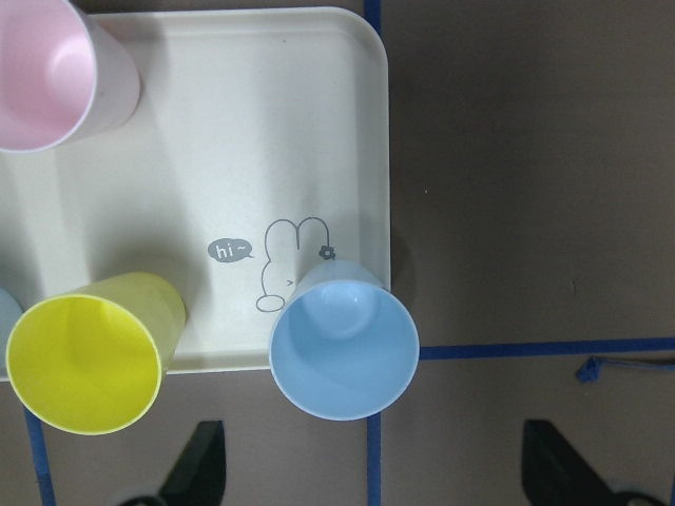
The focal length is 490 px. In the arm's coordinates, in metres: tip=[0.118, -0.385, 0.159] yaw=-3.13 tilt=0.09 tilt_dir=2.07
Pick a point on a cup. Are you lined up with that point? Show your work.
Cup: pixel (90, 352)
Spot straight below the gripper: (349, 293)
Gap right in the image ≈ -0.153 m
Gap up in the image ≈ -0.019 m
Image right, in the arm's axes = (cos(yaw), sin(yaw)) = (cos(-3.13), sin(-3.13)) = (-1.000, -0.012)
Image up, in the arm's axes = (-sin(yaw), cos(yaw)) = (0.012, -1.000)
Move = gap right * image right + gap up * image up = -0.153 * (-1.000, -0.012) + (-0.019) * (0.012, -1.000) = (0.153, 0.021) m
New position = tip + move = (0.118, -0.385) + (0.153, 0.021) = (0.271, -0.364) m
Length of the move = sqrt(0.153^2 + 0.021^2) = 0.154 m
Lined up (within 0.02 m)? 0.154 >= 0.02, so no
